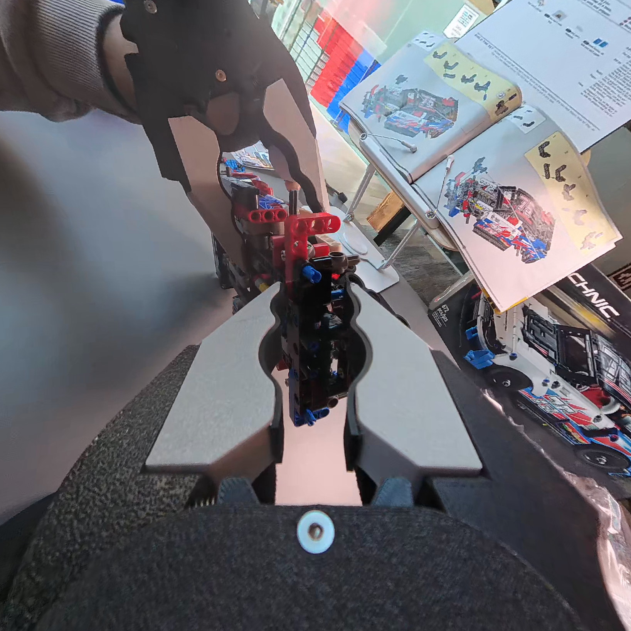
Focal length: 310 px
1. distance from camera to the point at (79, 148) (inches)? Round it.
14 inches.
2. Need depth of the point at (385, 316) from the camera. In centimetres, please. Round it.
11 centimetres.
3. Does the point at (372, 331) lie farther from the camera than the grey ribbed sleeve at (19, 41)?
No.
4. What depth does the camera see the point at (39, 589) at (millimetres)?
47 millimetres.
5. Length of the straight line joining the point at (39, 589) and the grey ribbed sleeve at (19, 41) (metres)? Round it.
0.32 metres.
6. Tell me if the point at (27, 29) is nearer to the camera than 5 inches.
No.
